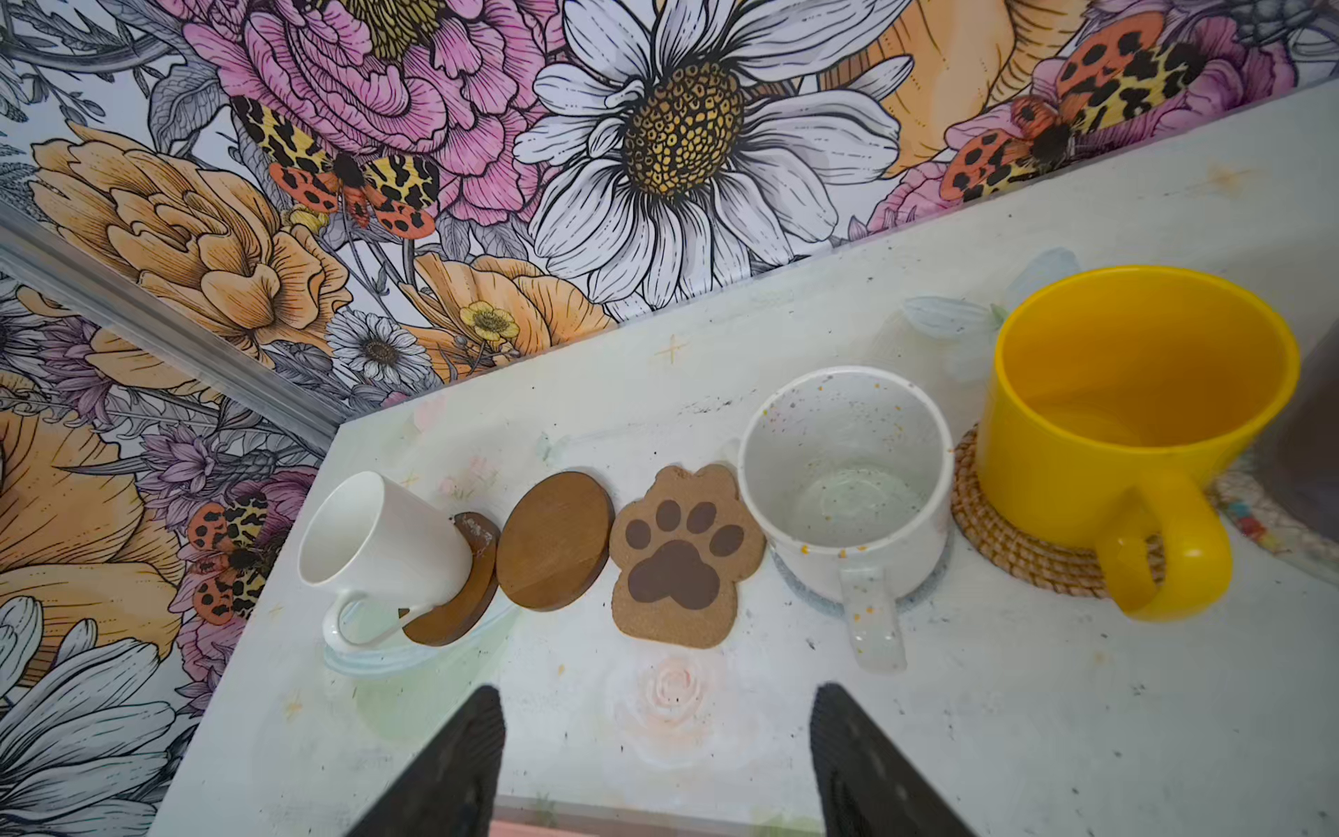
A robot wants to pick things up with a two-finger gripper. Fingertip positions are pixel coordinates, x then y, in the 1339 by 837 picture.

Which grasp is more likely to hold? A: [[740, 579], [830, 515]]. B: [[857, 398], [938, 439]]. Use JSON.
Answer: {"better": "A", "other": "too_narrow"}

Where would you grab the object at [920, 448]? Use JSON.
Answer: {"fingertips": [[812, 601], [978, 472]]}

